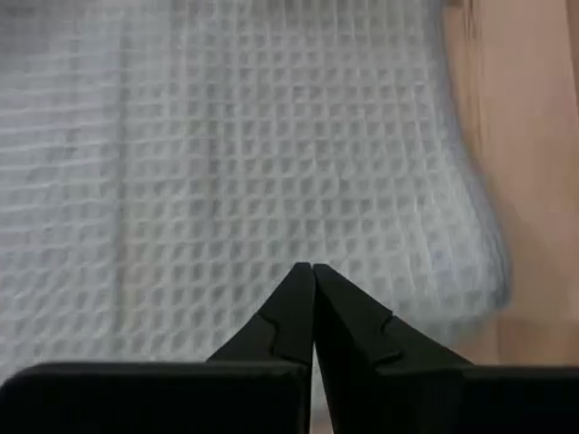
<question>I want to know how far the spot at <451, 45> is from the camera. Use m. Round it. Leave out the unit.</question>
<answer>0.16</answer>
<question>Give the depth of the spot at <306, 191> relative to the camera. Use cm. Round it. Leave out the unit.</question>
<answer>14</answer>
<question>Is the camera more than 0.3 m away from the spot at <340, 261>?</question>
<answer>no</answer>
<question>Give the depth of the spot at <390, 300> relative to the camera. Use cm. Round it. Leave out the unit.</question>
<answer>14</answer>
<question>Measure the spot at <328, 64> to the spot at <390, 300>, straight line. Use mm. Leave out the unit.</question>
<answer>95</answer>
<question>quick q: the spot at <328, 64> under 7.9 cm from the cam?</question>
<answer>no</answer>
